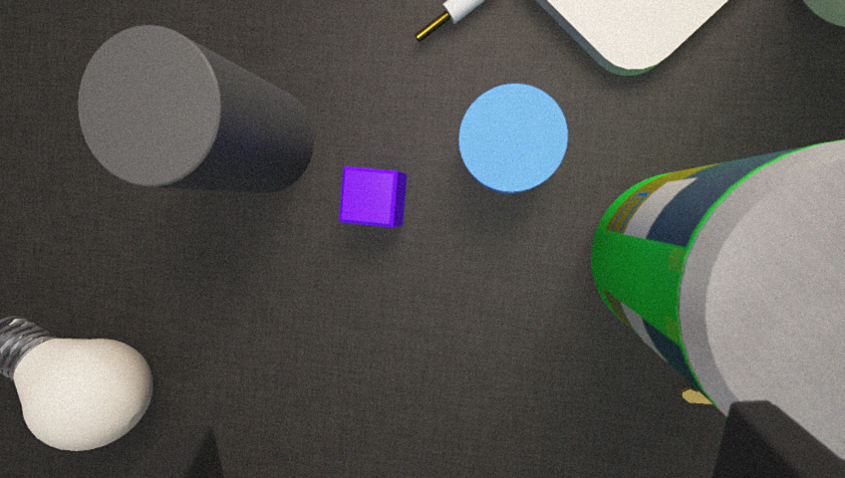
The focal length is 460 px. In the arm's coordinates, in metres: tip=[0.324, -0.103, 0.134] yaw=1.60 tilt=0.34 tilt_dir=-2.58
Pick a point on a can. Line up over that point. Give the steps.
Can: pixel (739, 280)
Where the gripper would land: (486, 311)
Gap right in the image ≈ 0.058 m
Gap up in the image ≈ 0.032 m
Image right, in the arm's axes = (cos(yaw), sin(yaw)) = (cos(1.60), sin(1.60)) = (-0.029, 1.000)
Image up, in the arm's axes = (-sin(yaw), cos(yaw)) = (-1.000, -0.029)
Move = gap right × image right + gap up × image up = 0.058 × (-0.029, 1.000) + 0.032 × (-1.000, -0.029) = (-0.034, 0.057) m
New position = tip + move = (0.324, -0.103) + (-0.034, 0.057) = (0.290, -0.046) m
Length of the move = √((-0.034)² + 0.057²) = 0.066 m
Lined up to begin with (within 0.02 m)? 0.066 ≥ 0.02, so no
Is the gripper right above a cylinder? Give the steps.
Cylinder: pixel (513, 137)
Where the gripper would land: (486, 311)
Gap right in the image ≈ 0.013 m
Gap up in the image ≈ 0.077 m
Image right, in the arm's axes = (cos(yaw), sin(yaw)) = (cos(1.60), sin(1.60)) = (-0.029, 1.000)
Image up, in the arm's axes = (-sin(yaw), cos(yaw)) = (-1.000, -0.029)
Move = gap right × image right + gap up × image up = 0.013 × (-0.029, 1.000) + 0.077 × (-1.000, -0.029) = (-0.077, 0.011) m
New position = tip + move = (0.324, -0.103) + (-0.077, 0.011) = (0.247, -0.092) m
Length of the move = √((-0.077)² + 0.011²) = 0.078 m
Lined up (within 0.02 m)? 0.078 ≥ 0.02, so no
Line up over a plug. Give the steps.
Plug: pixel (450, 13)
Where the gripper would land: (486, 311)
Gap right in the image ≈ -0.012 m
Gap up in the image ≈ 0.135 m
Image right, in the arm's axes = (cos(yaw), sin(yaw)) = (cos(1.60), sin(1.60)) = (-0.029, 1.000)
Image up, in the arm's axes = (-sin(yaw), cos(yaw)) = (-1.000, -0.029)
Move = gap right × image right + gap up × image up = -0.012 × (-0.029, 1.000) + 0.135 × (-1.000, -0.029) = (-0.135, -0.016) m
New position = tip + move = (0.324, -0.103) + (-0.135, -0.016) = (0.189, -0.119) m
Length of the move = √((-0.135)² + (-0.016)²) = 0.136 m
Lined up to begin with (within 0.02 m)? 0.136 ≥ 0.02, so no
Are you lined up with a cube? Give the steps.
Cube: pixel (373, 197)
Where the gripper would land: (486, 311)
Gap right in the image ≈ -0.046 m
Gap up in the image ≈ 0.055 m
Image right, in the arm's axes = (cos(yaw), sin(yaw)) = (cos(1.60), sin(1.60)) = (-0.029, 1.000)
Image up, in the arm's axes = (-sin(yaw), cos(yaw)) = (-1.000, -0.029)
Move = gap right × image right + gap up × image up = -0.046 × (-0.029, 1.000) + 0.055 × (-1.000, -0.029) = (-0.054, -0.048) m
New position = tip + move = (0.324, -0.103) + (-0.054, -0.048) = (0.270, -0.151) m
Length of the move = √((-0.054)² + (-0.048)²) = 0.072 m
Lined up (within 0.02 m)? 0.072 ≥ 0.02, so no
